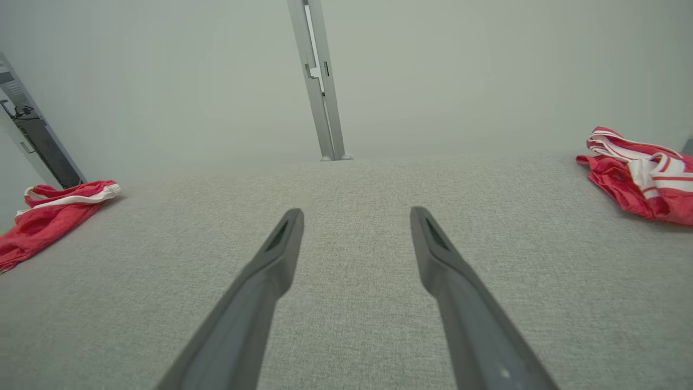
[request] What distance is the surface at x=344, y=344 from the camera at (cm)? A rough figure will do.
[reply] 19 cm.
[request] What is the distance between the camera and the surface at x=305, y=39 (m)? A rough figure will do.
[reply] 0.67 m.
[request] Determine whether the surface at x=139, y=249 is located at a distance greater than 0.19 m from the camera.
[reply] Yes.
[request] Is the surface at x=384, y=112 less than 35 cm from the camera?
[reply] No.
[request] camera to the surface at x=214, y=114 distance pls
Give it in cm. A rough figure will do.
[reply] 82 cm.
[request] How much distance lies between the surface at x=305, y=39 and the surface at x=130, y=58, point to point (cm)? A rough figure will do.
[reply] 54 cm.
